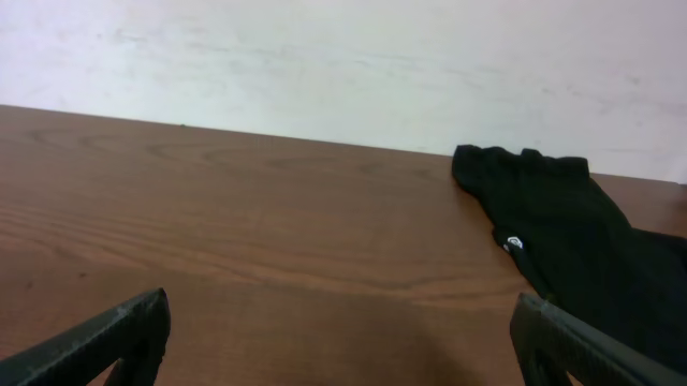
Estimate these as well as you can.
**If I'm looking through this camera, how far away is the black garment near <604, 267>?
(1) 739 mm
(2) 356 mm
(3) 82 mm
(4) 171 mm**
2

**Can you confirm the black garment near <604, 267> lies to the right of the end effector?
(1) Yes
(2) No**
1

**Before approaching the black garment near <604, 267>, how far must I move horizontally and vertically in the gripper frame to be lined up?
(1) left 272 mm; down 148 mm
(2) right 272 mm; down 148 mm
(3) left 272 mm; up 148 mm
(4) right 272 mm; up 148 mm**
2

